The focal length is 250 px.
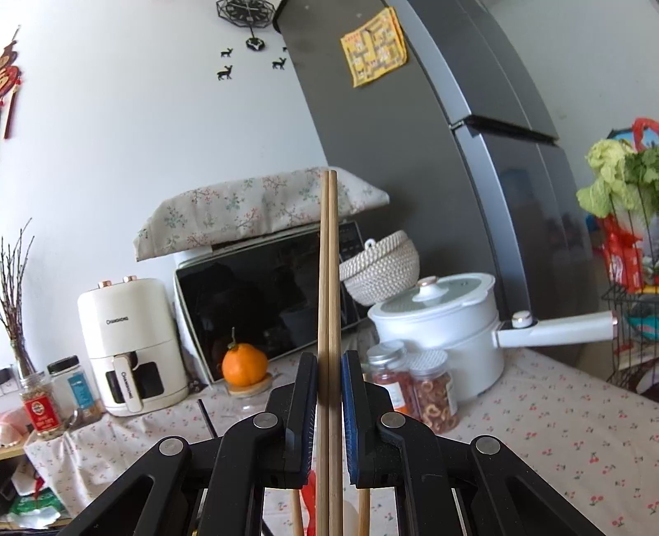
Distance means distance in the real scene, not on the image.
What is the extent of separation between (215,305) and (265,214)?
0.22m

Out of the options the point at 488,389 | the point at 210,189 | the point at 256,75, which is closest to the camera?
the point at 488,389

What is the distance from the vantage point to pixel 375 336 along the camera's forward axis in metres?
0.79

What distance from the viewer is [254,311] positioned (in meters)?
0.62

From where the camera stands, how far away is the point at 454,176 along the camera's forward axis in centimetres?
66.6

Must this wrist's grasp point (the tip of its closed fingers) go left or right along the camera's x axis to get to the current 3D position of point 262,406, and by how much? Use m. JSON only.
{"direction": "left", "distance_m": 0.115}

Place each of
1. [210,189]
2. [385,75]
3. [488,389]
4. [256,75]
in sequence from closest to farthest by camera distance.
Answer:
[488,389] < [210,189] < [385,75] < [256,75]

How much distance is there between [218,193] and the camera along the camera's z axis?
1.910 feet

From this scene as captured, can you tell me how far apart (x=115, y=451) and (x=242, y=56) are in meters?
1.42

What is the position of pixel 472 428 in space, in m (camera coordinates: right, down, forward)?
(0.205, 0.219, 0.365)

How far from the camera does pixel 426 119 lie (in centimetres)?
67.0

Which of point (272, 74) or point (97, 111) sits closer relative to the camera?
point (97, 111)

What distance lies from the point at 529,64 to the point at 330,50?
104.86 inches

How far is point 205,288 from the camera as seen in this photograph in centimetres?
56.6

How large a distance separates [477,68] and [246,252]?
2.710ft

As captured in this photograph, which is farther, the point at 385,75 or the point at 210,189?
the point at 385,75

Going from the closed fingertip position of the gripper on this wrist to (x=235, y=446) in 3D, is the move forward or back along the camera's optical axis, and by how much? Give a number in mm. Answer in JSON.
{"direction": "back", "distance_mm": 66}

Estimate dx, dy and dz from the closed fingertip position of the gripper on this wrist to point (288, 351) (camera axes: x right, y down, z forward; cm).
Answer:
(-9.5, 12.7, 52.0)

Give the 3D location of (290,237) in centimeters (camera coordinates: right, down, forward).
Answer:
(-8.9, -8.8, 66.5)

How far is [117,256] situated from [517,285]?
1090 millimetres

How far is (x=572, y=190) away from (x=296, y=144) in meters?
1.22

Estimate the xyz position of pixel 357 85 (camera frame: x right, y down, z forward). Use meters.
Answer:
(0.083, -0.594, 0.801)

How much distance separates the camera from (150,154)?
2.706ft

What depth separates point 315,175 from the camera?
69.3 centimetres

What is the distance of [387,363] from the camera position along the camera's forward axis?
402 millimetres

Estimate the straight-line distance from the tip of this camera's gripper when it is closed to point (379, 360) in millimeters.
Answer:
295

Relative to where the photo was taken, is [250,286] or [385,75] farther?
[385,75]
